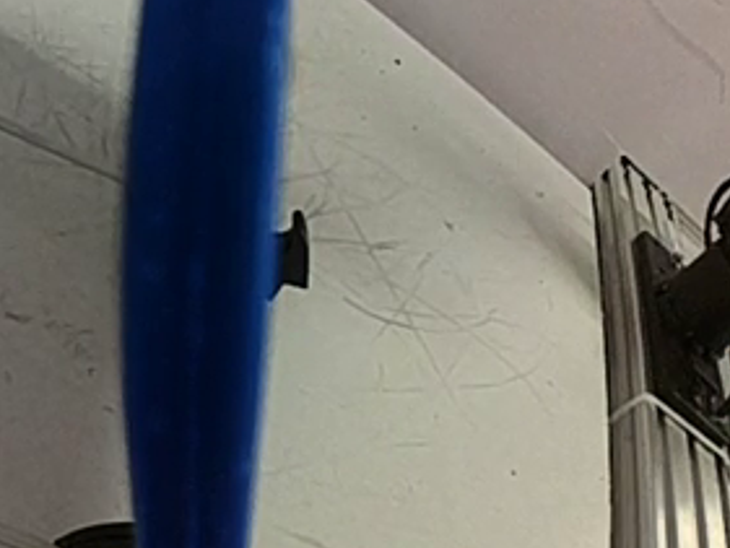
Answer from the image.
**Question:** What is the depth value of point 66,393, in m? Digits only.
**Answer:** 0.263

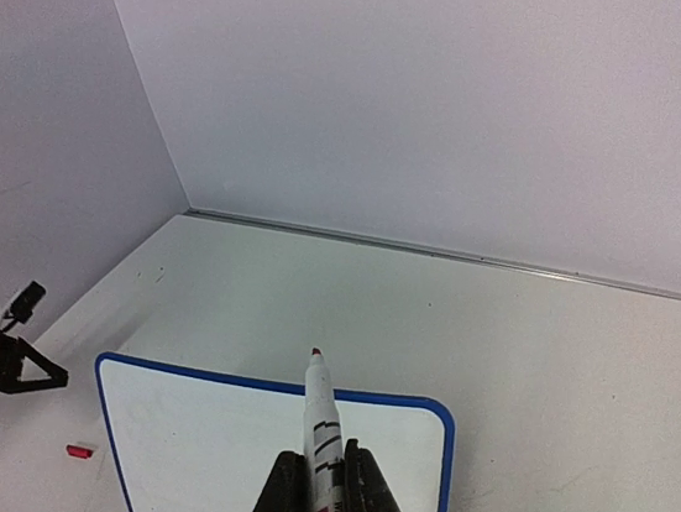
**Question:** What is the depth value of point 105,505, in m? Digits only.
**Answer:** 0.393

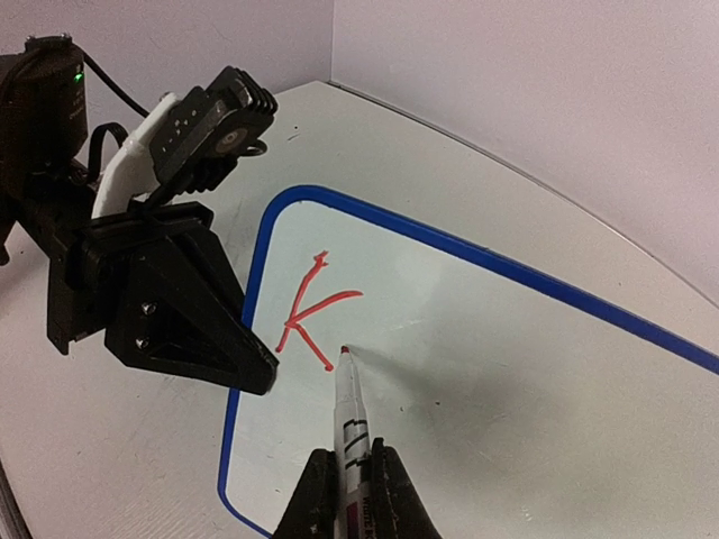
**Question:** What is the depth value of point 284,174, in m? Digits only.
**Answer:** 0.486

